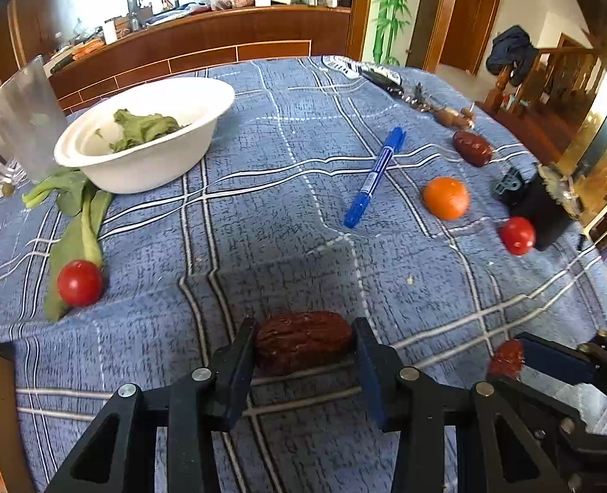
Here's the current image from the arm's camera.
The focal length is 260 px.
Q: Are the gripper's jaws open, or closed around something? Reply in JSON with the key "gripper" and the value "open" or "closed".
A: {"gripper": "closed"}
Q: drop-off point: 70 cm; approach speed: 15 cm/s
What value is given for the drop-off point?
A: 70 cm
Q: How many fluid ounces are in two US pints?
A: There are 32 US fluid ounces in two US pints.
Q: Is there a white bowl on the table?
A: Yes, there is a white bowl on the table.
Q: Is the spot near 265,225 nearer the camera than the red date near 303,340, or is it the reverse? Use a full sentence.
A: Of the spot near 265,225 and the red date near 303,340, nearest the camera position is the red date.
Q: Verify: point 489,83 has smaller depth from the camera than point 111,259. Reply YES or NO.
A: NO
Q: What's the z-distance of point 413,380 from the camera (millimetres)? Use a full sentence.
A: In camera coordinates, point 413,380 has a depth of 70 mm.
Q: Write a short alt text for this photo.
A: A black robot gripper works over a table covered in blue cloth, with a bowl, a marker and small foods spread around.
